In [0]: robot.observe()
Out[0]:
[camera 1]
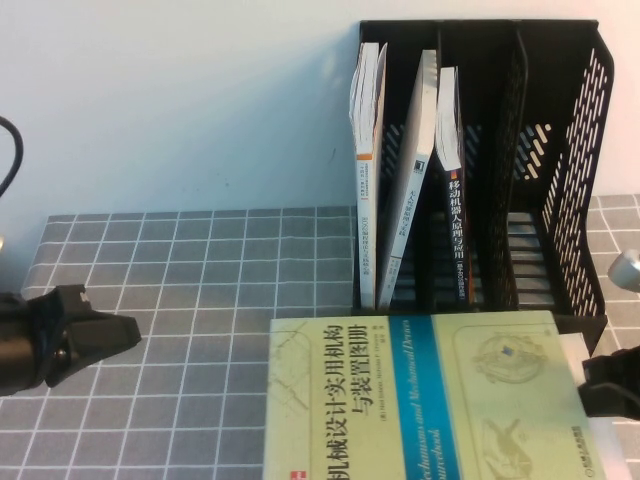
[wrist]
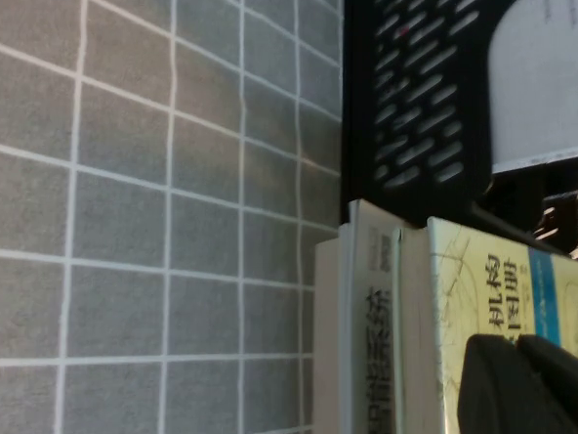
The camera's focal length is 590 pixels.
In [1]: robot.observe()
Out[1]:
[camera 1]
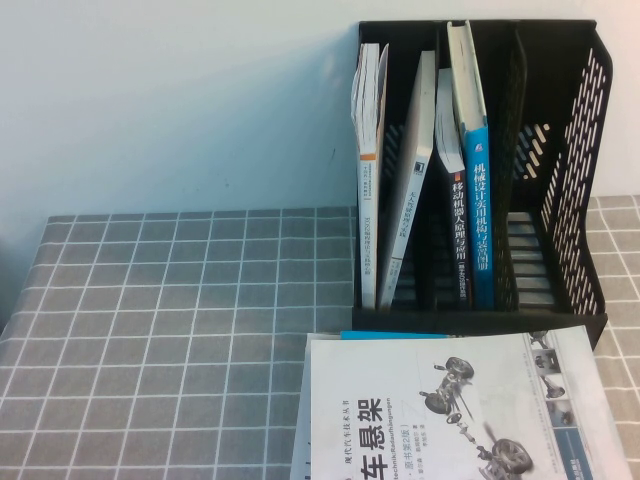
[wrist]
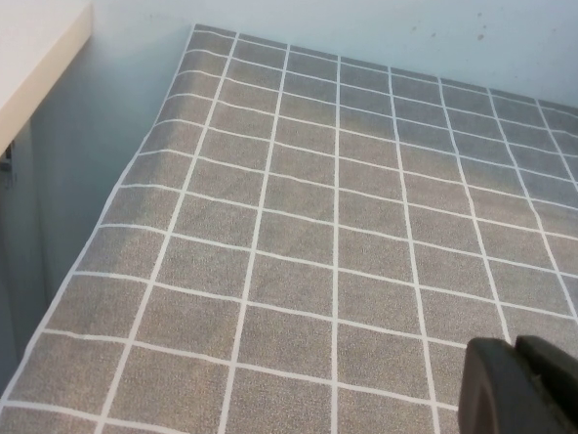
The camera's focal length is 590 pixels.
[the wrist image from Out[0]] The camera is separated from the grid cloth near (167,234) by twenty-nine centimetres.
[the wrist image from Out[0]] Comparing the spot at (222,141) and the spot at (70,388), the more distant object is the spot at (222,141).
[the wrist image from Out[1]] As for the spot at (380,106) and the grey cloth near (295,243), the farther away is the spot at (380,106).
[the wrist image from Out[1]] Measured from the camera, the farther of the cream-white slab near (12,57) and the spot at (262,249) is the cream-white slab near (12,57).
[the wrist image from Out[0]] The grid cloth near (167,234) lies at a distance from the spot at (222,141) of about seven centimetres.
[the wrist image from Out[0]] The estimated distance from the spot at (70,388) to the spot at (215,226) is eleven centimetres.
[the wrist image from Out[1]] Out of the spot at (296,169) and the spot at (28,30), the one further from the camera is the spot at (28,30).
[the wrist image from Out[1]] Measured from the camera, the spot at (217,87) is forty-eight centimetres away.
